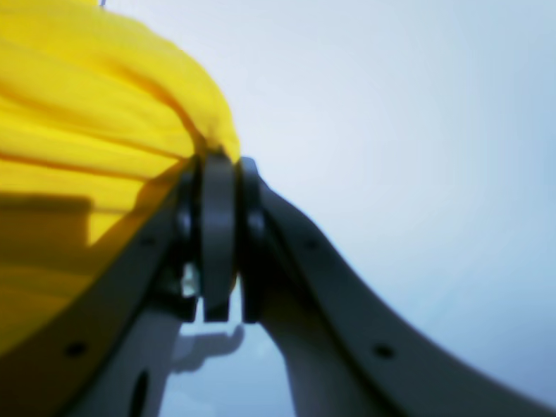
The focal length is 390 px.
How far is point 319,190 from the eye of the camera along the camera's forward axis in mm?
232

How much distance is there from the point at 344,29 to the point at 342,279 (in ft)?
0.63

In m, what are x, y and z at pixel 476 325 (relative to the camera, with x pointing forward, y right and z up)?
(0.340, 0.162, -0.097)

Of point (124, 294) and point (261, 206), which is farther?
point (261, 206)

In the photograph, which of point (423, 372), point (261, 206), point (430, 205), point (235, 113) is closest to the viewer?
point (423, 372)

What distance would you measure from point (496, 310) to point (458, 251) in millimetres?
84

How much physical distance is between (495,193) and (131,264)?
319 millimetres

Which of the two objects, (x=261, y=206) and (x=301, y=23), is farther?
(x=301, y=23)

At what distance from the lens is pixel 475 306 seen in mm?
335

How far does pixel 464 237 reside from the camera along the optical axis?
1.025 feet

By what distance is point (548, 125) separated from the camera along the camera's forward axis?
349mm

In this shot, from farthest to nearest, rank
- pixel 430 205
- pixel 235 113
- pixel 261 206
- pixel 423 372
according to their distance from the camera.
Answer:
1. pixel 430 205
2. pixel 235 113
3. pixel 261 206
4. pixel 423 372

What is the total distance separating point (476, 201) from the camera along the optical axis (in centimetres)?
31.3

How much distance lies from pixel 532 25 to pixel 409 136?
15.0 cm

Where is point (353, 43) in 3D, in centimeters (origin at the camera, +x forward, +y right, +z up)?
(23.1, 4.2, 9.5)

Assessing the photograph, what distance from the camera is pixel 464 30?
0.917 ft

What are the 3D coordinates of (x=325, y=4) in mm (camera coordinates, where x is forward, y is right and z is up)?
(217, 25, 111)

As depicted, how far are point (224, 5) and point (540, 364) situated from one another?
437 mm

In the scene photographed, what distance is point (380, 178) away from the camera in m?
0.26

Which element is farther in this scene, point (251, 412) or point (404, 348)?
point (251, 412)

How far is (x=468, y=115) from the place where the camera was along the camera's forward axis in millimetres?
294

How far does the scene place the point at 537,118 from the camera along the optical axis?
13.36 inches

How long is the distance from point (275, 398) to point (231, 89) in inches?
7.22
